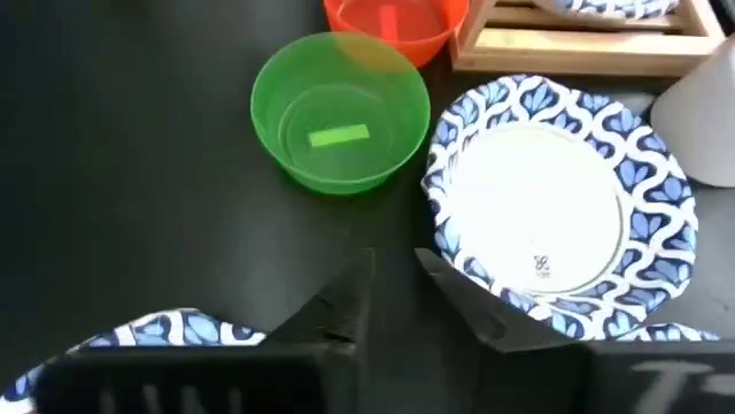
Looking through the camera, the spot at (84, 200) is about 0.262 m away.
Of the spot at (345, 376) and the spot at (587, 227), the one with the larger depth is the spot at (587, 227).
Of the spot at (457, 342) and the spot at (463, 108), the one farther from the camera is the spot at (463, 108).
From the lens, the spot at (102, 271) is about 0.246 m away.
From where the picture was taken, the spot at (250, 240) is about 0.259 m away.
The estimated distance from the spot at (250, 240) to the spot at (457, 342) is 0.210 m.
